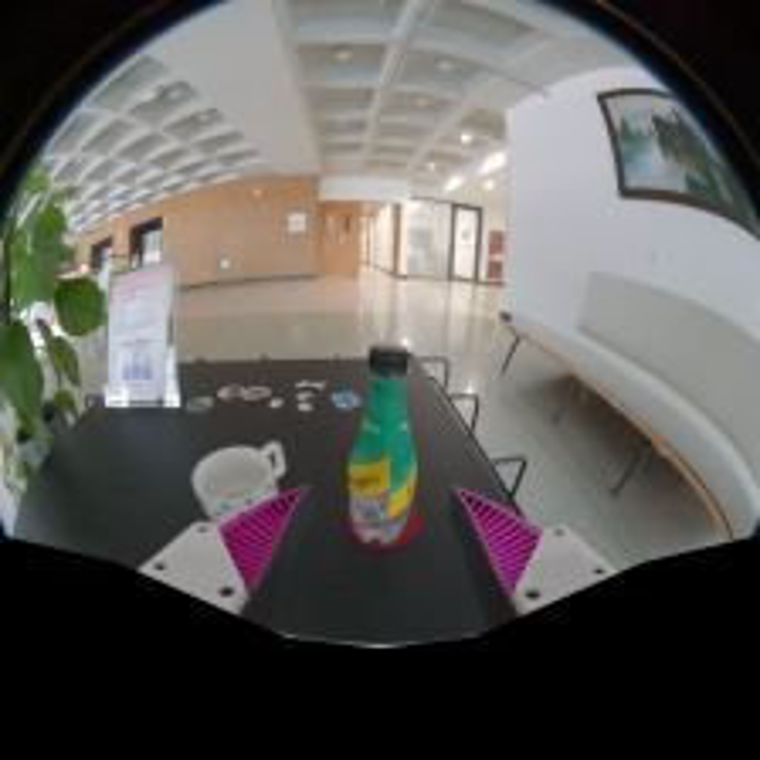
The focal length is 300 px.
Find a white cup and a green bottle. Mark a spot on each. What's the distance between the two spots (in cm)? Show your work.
White cup: at (232, 480), depth ~ 30.2 cm
Green bottle: at (385, 463), depth ~ 23.4 cm
Gap across the image ~ 18.4 cm
Depth gap = 30.2 - 23.4 = 6.8 cm
Straight-line distance = sqrt(gap across the image**2 + depth gap**2) = sqrt(18.4**2 + 6.8**2) = 19.6 cm
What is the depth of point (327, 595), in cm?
22.5
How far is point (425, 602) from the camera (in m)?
0.22
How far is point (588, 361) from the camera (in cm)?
103.9
